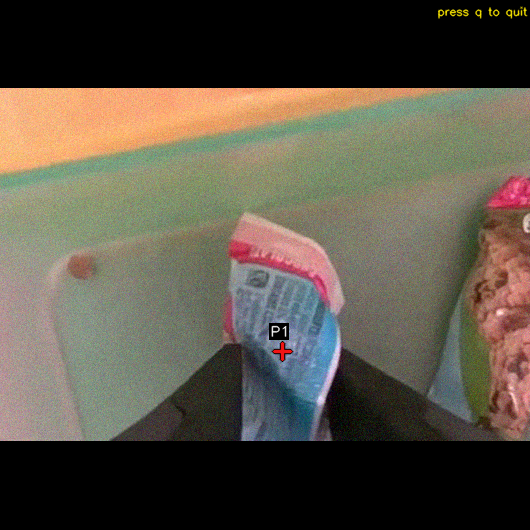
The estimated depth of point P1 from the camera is four inches.
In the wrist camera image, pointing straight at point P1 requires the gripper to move up.
